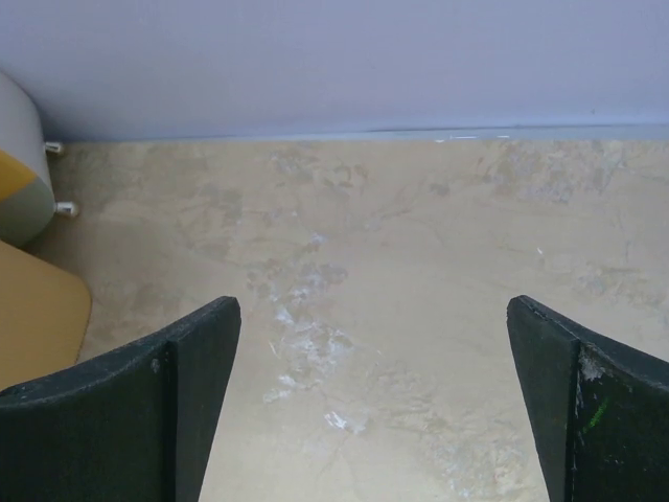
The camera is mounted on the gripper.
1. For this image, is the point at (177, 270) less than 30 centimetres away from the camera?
no
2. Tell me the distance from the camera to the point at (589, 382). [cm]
9.0 centimetres
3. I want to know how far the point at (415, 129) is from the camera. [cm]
57.8 centimetres
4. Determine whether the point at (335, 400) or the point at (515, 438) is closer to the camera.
the point at (515, 438)
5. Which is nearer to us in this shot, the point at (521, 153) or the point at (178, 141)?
the point at (521, 153)
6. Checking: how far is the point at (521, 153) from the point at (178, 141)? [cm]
47.8 centimetres
